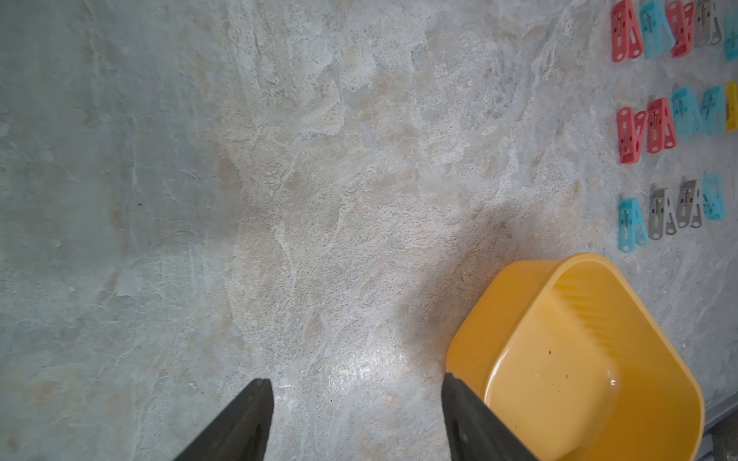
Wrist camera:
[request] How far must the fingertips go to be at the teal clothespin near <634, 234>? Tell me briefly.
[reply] 370 mm away.
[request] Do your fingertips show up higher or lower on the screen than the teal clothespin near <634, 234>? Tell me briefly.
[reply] In the photo, the fingertips appear lower than the teal clothespin near <634, 234>.
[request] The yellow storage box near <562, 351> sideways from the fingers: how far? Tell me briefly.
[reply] Should be 212 mm to the right.
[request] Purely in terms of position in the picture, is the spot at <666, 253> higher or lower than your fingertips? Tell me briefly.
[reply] The spot at <666, 253> is higher in the picture.
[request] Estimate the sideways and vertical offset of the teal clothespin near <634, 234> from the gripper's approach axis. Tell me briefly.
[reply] It's 310 mm to the right and 36 mm down.
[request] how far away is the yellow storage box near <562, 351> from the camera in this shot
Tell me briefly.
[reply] Estimated at 267 mm.
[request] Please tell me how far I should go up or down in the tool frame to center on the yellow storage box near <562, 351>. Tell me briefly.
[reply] It's 128 mm down.
